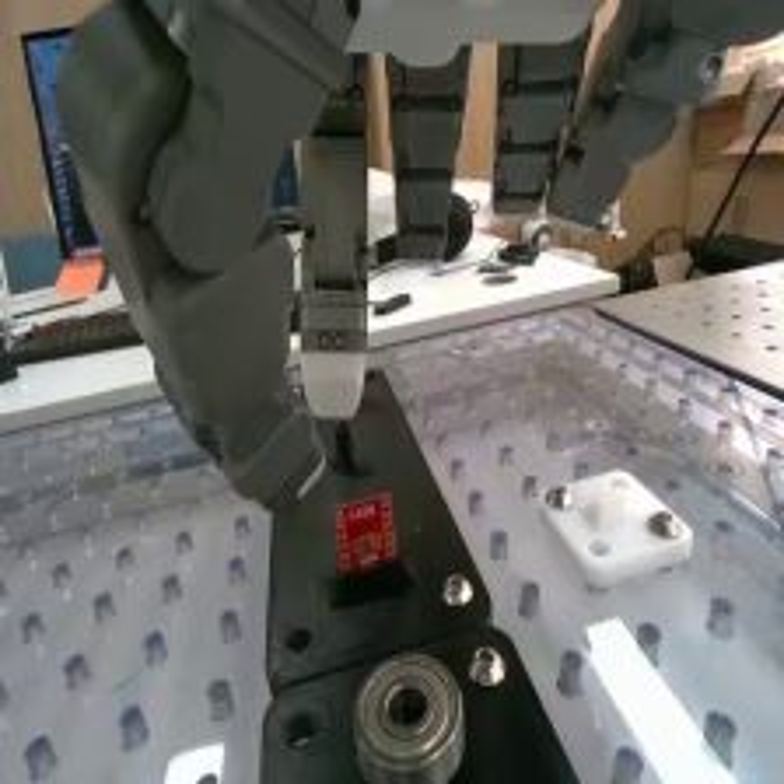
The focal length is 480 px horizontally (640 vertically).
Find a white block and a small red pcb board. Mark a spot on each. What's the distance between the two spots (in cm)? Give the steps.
White block: at (617, 526), depth: about 16.7 cm
Small red pcb board: at (365, 533), depth: about 15.6 cm
Difference in the image plane: about 8.7 cm
Depth difference = 16.7 - 15.6 = 1.1 cm
Distance = sqrt(difference in the image plane^2 + depth difference^2) = sqrt(8.7^2 + 1.1^2) = 8.8 cm
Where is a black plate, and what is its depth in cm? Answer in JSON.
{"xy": [428, 610], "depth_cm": 14.6}
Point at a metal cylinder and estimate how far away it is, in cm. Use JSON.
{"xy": [407, 715], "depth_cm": 10.8}
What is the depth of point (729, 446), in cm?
21.1
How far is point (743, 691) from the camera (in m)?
0.12
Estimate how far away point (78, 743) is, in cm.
13.5
